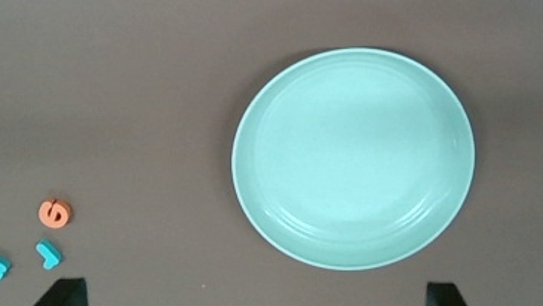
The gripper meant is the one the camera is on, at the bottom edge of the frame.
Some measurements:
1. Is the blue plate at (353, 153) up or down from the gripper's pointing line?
down
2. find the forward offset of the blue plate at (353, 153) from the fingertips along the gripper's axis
~32.3 centimeters
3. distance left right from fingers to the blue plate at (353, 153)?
right: 5.9 centimeters
